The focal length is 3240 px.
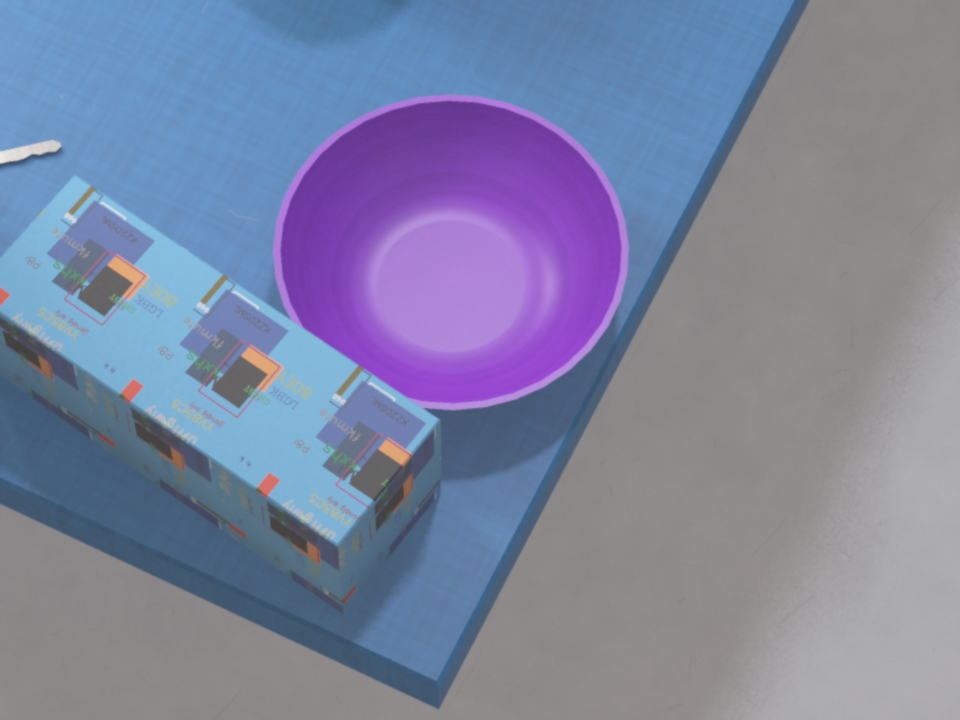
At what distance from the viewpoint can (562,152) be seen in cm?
142.2

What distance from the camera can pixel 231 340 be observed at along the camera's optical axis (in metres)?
1.334

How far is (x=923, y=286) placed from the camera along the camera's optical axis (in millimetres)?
2223

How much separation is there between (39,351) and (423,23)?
261mm

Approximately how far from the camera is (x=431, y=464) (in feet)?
4.421

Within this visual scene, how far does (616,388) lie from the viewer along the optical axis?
2187 mm

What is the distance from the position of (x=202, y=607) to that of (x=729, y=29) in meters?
0.760

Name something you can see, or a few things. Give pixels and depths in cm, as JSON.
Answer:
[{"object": "bowl", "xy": [453, 249], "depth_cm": 143.4}]

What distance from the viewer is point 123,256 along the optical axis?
53.17 inches

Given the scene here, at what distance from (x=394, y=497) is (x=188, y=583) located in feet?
0.377

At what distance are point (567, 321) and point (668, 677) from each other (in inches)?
28.74

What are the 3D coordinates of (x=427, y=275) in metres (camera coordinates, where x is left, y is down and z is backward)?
(0.023, -0.037, -1.429)

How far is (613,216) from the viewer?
1.405 m

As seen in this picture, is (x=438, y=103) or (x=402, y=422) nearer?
(x=402, y=422)

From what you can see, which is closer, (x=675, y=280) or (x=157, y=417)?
(x=157, y=417)

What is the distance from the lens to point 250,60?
1.480 m

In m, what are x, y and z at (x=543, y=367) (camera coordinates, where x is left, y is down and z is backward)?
(-0.027, 0.003, -1.390)
